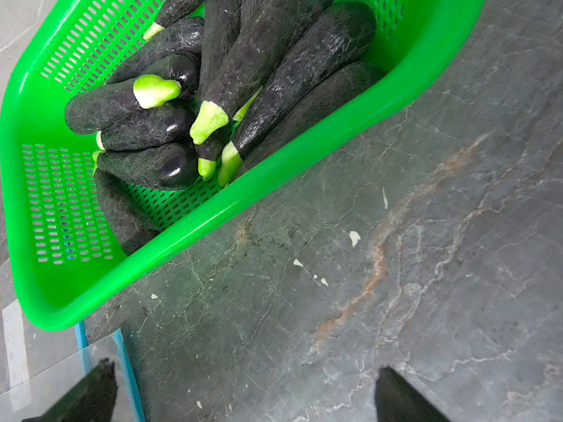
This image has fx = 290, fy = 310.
<question>How much lateral travel brings the tool tip in line with the green basket at (447, 41) in inches?</question>
<answer>3.1 in to the right</answer>
<question>How distant is the eggplants at (275, 54) from the gripper fingertips in inches?</question>
<answer>7.7 in</answer>
<question>To point directly at the green basket at (447, 41), which way does the arm need to shift in the wrist camera view, upward or downward?</question>
<answer>Up</answer>
<question>Forward distance along the gripper's axis, fingertips to the green basket at (447, 41) in inches?</question>
<answer>2.8 in</answer>
